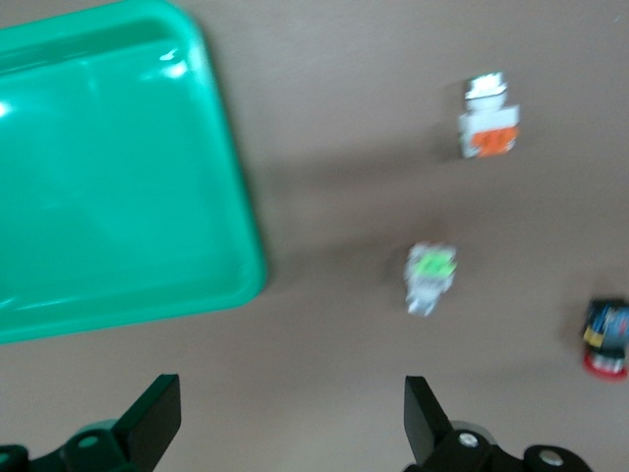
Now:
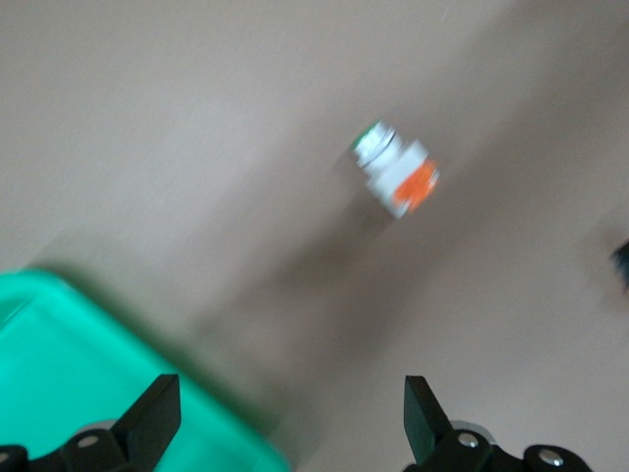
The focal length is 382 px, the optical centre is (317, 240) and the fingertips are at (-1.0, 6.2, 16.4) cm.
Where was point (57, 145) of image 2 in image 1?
out of view
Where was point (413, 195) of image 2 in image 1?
[487, 145]
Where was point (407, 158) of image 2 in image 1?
[502, 114]
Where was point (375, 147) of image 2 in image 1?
[486, 90]
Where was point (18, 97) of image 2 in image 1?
out of view
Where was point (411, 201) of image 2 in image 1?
[482, 149]
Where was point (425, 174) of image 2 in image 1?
[506, 136]
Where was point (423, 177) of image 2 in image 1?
[503, 137]
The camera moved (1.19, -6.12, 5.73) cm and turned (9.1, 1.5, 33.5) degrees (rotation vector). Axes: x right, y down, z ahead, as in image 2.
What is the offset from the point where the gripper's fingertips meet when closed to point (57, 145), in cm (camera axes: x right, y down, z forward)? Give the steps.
Match in image 1: out of view, so can't triangulate
Estimated depth ≈ 25.5 cm
Right of the camera ≈ -17.6 cm
Down from the camera ≈ -6.4 cm
Offset = (right, down, depth) − fingertips = (-17.6, -6.4, 25.5) − (-1.0, 6.2, 16.4) = (-16.6, -12.6, 9.1) cm
Between the fingers? no
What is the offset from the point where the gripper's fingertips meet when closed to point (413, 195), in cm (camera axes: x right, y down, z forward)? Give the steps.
Match in image 1: (487, 145)
Lens distortion: small
With the camera's turn undone = (487, 145) rotated by (-9.1, -1.5, -33.5) degrees = (409, 134)
Shift in y = 134 − 195 = -61 px
Pixels from centre = 134 − 240 = -106 px
Depth = (focal length × move down − pixels from centre × move ahead) / shift = (382 × (-6.12) − (-106) × 5.73) / (-61) = (-2337.84 − (-607.38)) / (-61) = -1730.46 / (-61) = 28.4 cm
Right of the camera = (x − centre x) × depth / focal length = (413 − 317) × 28.4 / 382 = 7.1 cm
Down from the camera = (y − centre y) × depth / focal length = (195 − 240) × 28.4 / 382 = -3.3 cm
Offset = (right, down, depth) − fingertips = (7.1, -3.3, 28.4) − (-1.0, 6.2, 16.4) = (8.1, -9.5, 12.0) cm
Between the fingers? no
